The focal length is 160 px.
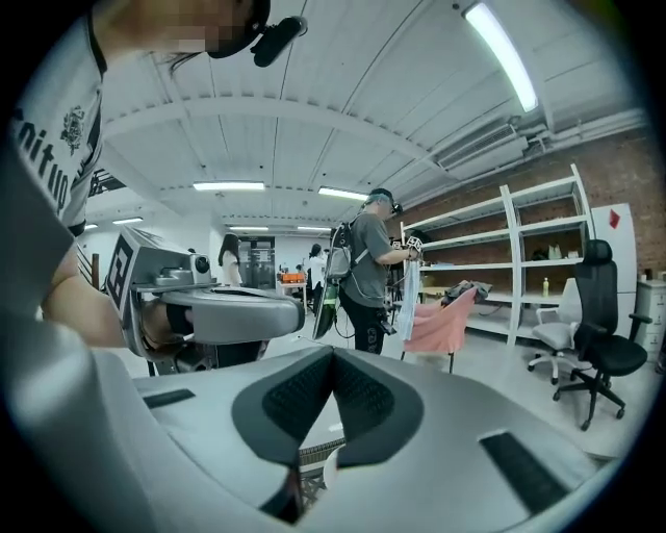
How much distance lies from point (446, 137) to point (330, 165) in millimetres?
1798

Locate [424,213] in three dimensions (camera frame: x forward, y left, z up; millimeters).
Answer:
(3018, -1889, 1062)

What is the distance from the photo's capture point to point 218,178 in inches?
85.34

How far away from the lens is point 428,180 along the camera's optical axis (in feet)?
8.796

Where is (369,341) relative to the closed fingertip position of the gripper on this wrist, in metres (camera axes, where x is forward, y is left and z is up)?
(0.764, -0.212, -0.418)

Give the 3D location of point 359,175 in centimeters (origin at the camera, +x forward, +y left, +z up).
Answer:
(263.6, -43.5, 161.5)

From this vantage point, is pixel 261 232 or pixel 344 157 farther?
pixel 261 232

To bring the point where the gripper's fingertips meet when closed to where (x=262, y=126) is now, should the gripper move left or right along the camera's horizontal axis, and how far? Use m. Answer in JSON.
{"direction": "left", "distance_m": 0.853}

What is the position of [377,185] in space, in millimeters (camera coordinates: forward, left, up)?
(3006, -860, 1614)

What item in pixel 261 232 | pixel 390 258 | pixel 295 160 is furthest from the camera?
pixel 261 232

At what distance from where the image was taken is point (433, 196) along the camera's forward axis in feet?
8.976

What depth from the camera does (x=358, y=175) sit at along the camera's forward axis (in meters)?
2.635

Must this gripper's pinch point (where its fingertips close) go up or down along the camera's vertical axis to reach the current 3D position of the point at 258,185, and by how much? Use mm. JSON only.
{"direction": "up", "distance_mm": 1238}

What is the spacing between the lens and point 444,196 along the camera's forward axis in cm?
252.7

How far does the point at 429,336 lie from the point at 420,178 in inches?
114.01

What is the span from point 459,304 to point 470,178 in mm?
2366

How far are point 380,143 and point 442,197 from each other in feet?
5.958

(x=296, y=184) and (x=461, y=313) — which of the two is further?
(x=296, y=184)

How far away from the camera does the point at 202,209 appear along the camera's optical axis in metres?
3.115

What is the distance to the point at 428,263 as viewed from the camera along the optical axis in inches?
97.91

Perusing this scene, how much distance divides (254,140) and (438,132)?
2409 millimetres

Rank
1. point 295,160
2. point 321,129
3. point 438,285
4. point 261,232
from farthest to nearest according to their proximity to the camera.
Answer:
point 261,232 → point 438,285 → point 295,160 → point 321,129

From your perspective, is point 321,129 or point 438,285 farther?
point 438,285

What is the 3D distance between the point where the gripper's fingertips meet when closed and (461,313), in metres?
1.327

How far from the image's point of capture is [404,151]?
5.706 feet

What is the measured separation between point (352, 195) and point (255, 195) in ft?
6.700

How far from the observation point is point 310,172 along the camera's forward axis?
246.2 centimetres
